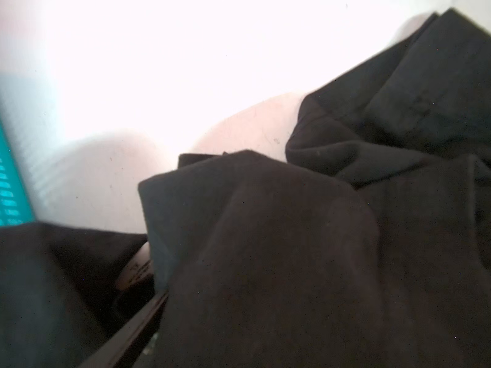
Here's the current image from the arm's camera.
How far past the fingertips, in the pointing direction, is the turquoise basket @ (17, 212)?
(A) 123 millimeters
(B) 220 millimeters
Answer: (A) 123 millimeters
Which way should the end effector shift to line up with the turquoise basket @ (17, 212), left or right?
(A) left
(B) right
Answer: (A) left
